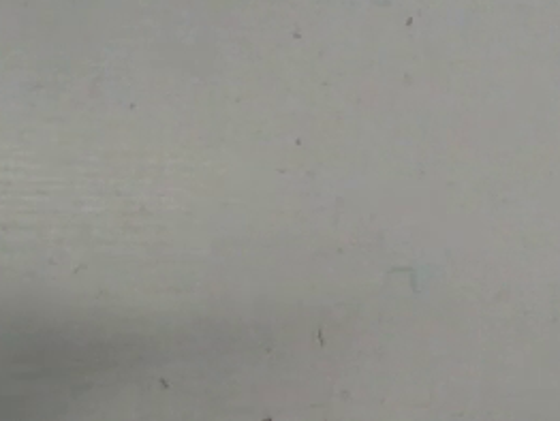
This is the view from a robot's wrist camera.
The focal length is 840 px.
Distance of the spot at pixel (75, 419) from the lens? Around 203 mm.
Depth reading at the spot at pixel (110, 90)? Somewhere near 217 mm.
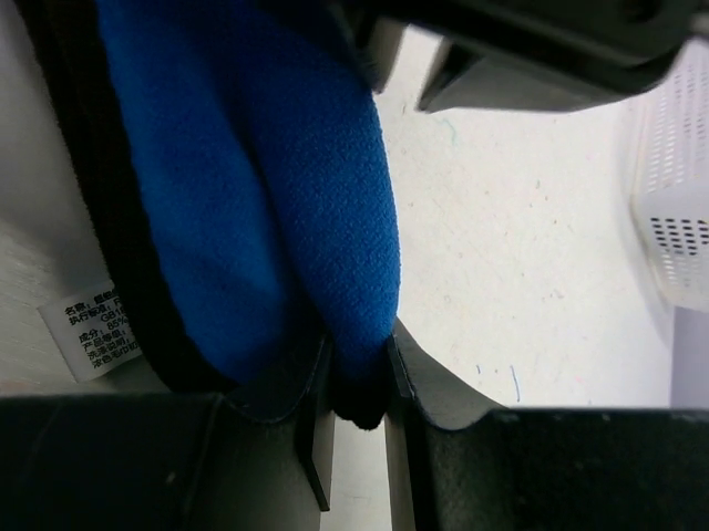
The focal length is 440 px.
Distance of the spot at pixel (679, 278) from the lens? Around 508 mm.
Depth reading at the spot at pixel (434, 246)? Somewhere near 209 mm.
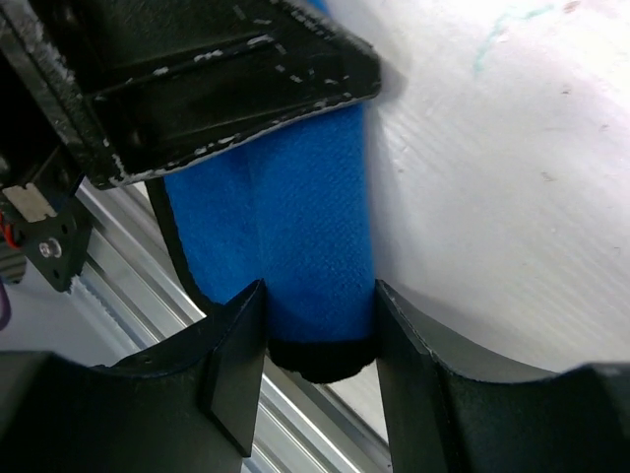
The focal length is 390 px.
Distance of the spot at pixel (445, 347) from the lens? Around 84 mm.
Depth reading at the spot at pixel (535, 98)? Somewhere near 109 mm.
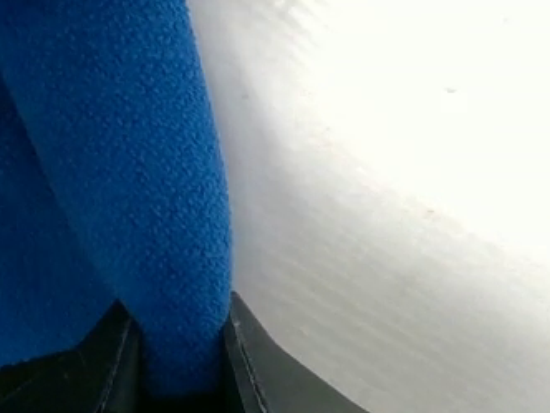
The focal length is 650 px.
Distance of the spot at pixel (431, 183) from the lens? Around 155 mm.
Depth reading at the spot at pixel (307, 393)? Somewhere near 89 mm.
